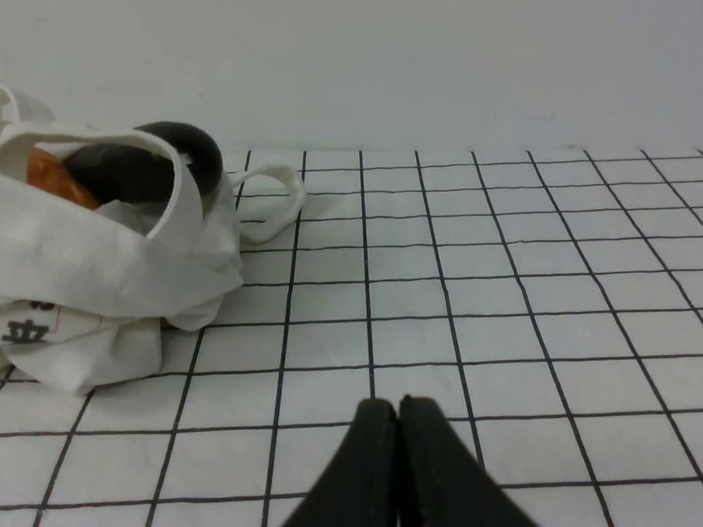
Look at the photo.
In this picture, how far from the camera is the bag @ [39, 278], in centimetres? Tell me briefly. The bag @ [39, 278] has a depth from the camera of 29.0 cm.
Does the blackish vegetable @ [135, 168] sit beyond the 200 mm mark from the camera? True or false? true
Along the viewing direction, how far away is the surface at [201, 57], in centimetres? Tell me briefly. The camera is separated from the surface at [201, 57] by 56.1 cm.
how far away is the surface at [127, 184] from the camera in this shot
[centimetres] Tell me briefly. Along the camera's viewing axis, the surface at [127, 184] is 37.1 cm out.
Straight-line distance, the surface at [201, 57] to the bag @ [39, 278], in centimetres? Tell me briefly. Taking depth into account, the surface at [201, 57] and the bag @ [39, 278] are 32.5 cm apart.
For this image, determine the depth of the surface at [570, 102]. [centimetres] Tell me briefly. The z-distance from the camera to the surface at [570, 102] is 59.6 cm.
